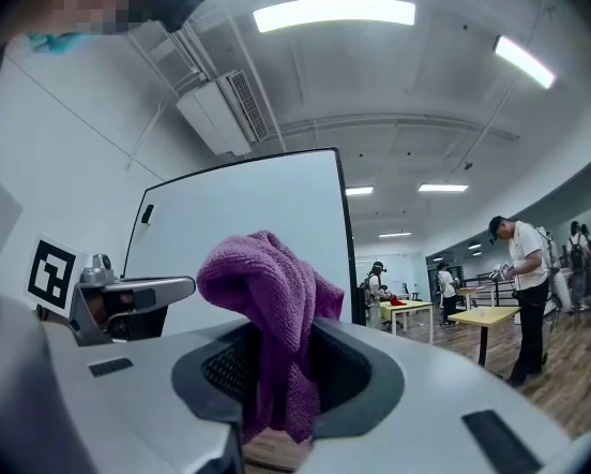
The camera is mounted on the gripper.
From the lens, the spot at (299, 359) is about 0.07 m away.
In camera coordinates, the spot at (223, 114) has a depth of 1.43 m.
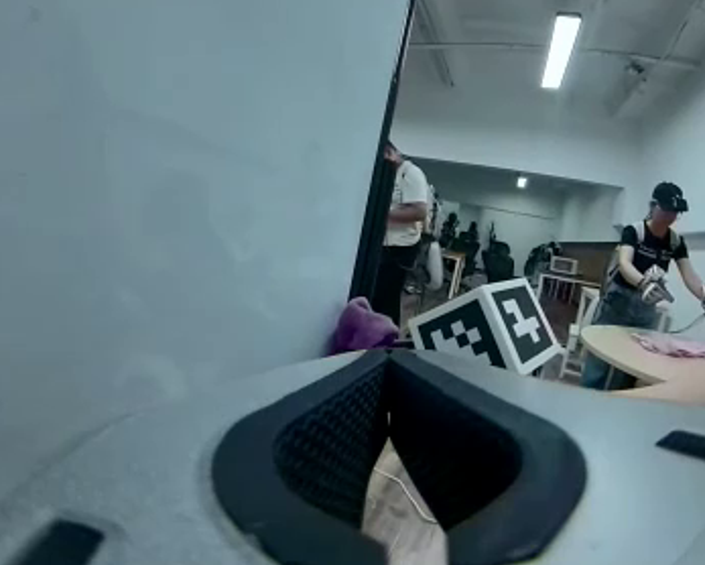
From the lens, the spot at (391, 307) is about 2.35 m away.
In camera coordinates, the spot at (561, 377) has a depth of 2.80 m.
